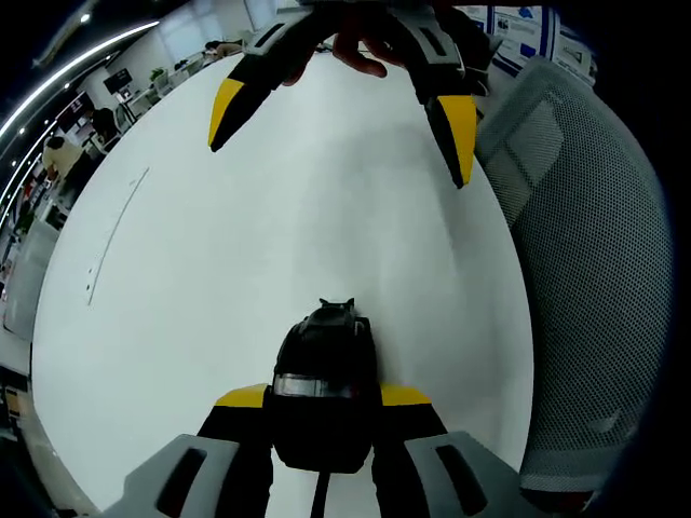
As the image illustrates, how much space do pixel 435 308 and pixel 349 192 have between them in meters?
0.136

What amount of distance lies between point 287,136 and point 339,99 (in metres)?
0.135

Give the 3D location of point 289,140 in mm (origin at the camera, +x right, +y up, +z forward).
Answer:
(-63, 184, 274)

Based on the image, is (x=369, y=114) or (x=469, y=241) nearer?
(x=469, y=241)

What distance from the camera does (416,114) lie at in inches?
10.63

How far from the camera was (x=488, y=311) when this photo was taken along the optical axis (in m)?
0.155

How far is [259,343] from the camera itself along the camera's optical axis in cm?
17.2

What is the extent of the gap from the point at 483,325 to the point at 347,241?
0.135 metres

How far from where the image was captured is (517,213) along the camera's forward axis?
0.602 ft

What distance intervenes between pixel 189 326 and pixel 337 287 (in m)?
0.149

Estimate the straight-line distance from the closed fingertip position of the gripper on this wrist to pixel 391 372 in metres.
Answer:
0.052

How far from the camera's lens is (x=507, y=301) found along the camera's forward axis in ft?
0.506

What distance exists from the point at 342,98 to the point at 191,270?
0.361m

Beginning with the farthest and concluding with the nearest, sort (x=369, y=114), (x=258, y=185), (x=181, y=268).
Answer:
1. (x=369, y=114)
2. (x=258, y=185)
3. (x=181, y=268)

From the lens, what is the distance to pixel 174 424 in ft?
0.486

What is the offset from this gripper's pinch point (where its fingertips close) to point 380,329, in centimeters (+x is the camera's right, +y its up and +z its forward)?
(3.0, 1.7, 4.9)

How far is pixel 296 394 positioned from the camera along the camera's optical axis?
76 mm

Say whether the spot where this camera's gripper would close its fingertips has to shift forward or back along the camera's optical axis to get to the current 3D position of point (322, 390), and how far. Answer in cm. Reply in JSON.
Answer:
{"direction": "back", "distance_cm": 4.0}

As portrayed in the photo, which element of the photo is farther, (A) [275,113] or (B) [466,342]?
(A) [275,113]

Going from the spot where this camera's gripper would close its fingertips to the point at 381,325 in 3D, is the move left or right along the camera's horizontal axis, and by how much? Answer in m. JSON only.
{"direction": "right", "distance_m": 0.031}

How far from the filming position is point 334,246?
0.197 m

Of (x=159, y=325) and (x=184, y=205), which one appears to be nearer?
(x=159, y=325)

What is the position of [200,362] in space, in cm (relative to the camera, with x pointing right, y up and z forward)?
(-12.2, -8.0, 17.1)

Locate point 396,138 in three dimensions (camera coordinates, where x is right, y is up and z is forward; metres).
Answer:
(0.078, 0.172, 0.247)

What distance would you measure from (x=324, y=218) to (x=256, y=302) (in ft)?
0.322

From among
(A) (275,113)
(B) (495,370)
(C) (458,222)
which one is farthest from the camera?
(A) (275,113)

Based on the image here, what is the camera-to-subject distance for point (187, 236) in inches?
9.16
